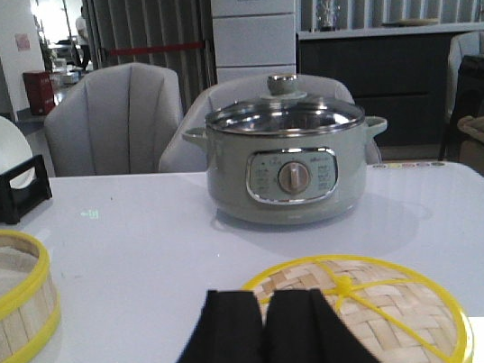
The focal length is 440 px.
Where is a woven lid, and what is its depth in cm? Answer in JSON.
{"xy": [409, 322], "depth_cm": 37.6}
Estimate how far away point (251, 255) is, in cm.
56.3
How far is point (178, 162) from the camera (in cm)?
95.2
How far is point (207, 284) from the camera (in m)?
0.505
